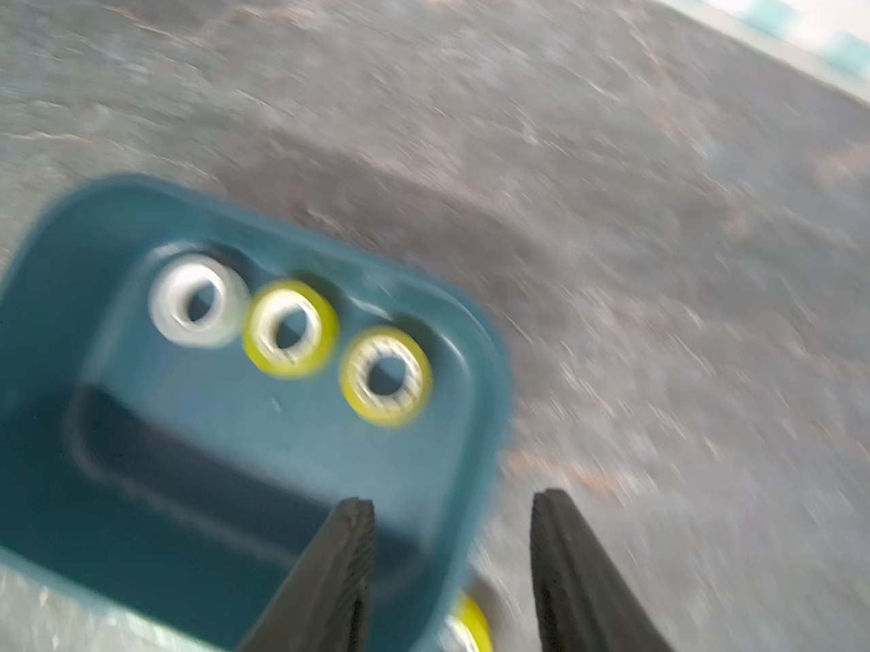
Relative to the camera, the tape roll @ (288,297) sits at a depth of 10.2 inches.
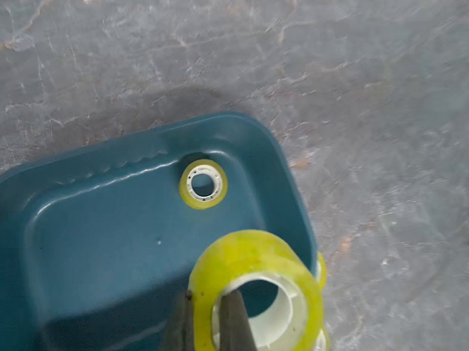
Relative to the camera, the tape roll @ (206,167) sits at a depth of 10.2 inches.
